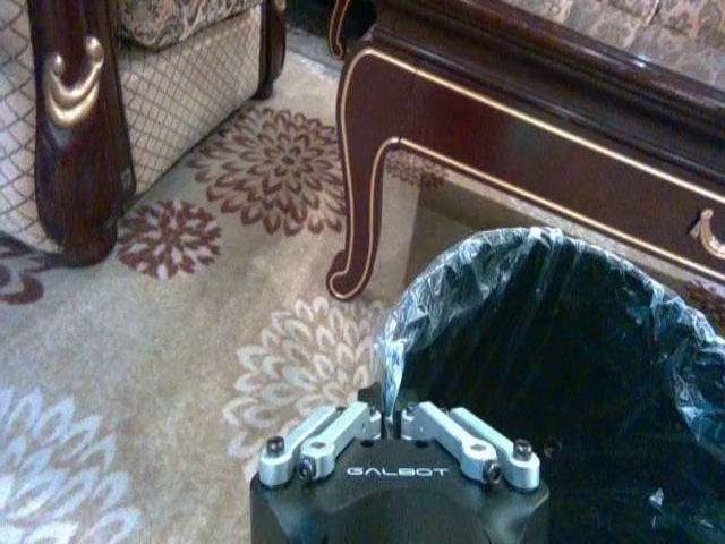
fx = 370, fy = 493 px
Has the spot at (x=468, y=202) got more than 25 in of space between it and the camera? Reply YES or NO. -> YES.
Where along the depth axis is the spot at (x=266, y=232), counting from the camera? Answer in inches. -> About 36.1 in.
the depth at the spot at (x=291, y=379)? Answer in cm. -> About 68.7 cm.
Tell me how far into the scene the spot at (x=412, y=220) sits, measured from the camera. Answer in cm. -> About 112.1 cm.
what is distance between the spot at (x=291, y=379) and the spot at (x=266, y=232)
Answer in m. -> About 0.340 m.
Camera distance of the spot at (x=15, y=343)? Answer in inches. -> About 23.5 in.
